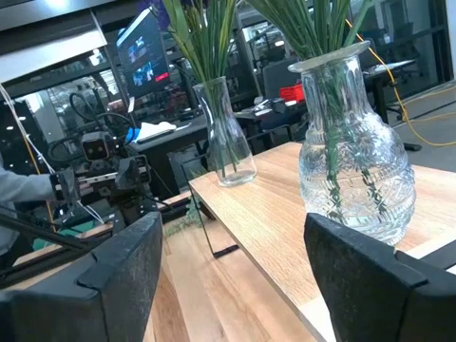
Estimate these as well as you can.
Report the distance the vase @ [353, 165] lies ahead of the fingertips along the gripper's heading.
Answer: 89 mm
If the gripper were to line up with the vase @ [353, 165], would it shift left or right?
Answer: right
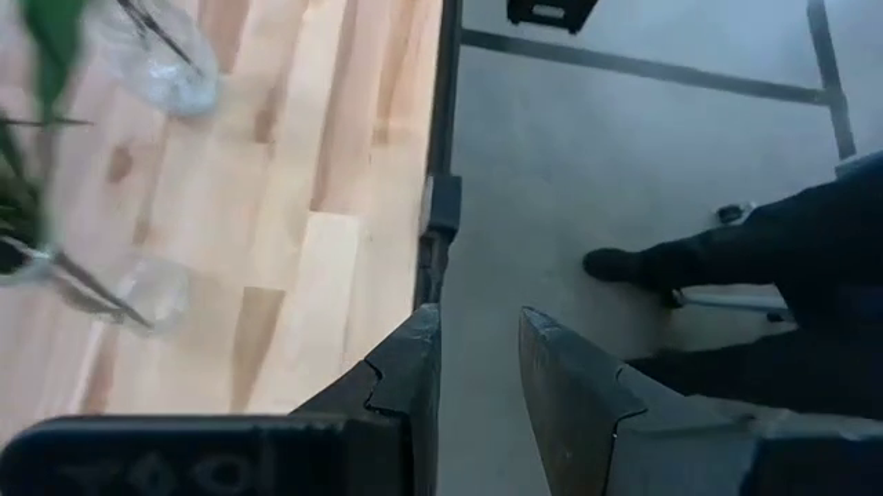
Report the distance the vase @ [148, 39] lies ahead of the fingertips along the gripper's heading.
Answer: 276 mm
If the gripper were to line up with the vase @ [148, 39], would it shift left or right?
Answer: left
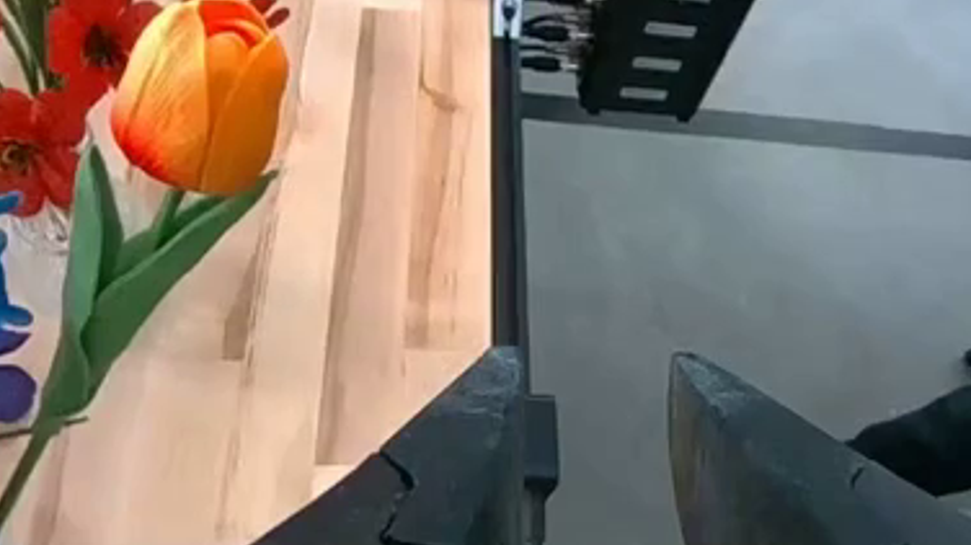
Report the distance the orange tulip lies ahead of the fingertips along the gripper's heading.
Answer: 76 mm
If the gripper were to line up with the orange tulip, would it shift left or right?
Answer: left
